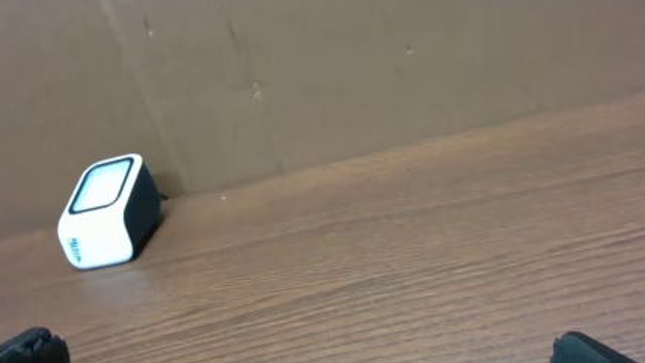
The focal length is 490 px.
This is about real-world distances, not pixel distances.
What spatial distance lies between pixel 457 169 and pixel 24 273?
553mm

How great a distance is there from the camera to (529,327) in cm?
31.8

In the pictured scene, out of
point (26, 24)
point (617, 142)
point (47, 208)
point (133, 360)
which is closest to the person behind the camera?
point (133, 360)

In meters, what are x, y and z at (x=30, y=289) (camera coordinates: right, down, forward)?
(-0.346, 0.129, 0.574)

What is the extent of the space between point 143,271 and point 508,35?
48.5 cm

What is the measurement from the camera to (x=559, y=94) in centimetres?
57.9

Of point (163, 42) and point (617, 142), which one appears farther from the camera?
point (163, 42)

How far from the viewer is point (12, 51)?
0.623m

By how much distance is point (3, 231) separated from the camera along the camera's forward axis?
2.520ft

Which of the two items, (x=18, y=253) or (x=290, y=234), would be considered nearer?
(x=290, y=234)

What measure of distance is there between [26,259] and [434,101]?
0.584 m

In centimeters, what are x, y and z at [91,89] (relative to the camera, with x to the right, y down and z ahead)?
(-30.4, -12.1, 63.6)

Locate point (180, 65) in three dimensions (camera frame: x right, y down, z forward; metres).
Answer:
(-0.178, -0.145, 0.609)

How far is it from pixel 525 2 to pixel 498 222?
266 mm

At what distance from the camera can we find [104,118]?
2.147ft

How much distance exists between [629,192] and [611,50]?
8.68 inches

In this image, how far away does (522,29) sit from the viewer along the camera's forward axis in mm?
549

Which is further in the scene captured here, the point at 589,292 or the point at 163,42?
the point at 163,42

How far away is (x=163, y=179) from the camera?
0.690 meters

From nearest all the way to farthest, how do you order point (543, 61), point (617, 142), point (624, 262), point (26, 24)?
point (624, 262) < point (617, 142) < point (543, 61) < point (26, 24)

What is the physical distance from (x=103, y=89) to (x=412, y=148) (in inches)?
16.03

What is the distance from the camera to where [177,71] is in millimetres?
613

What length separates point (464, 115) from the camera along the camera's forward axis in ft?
1.976
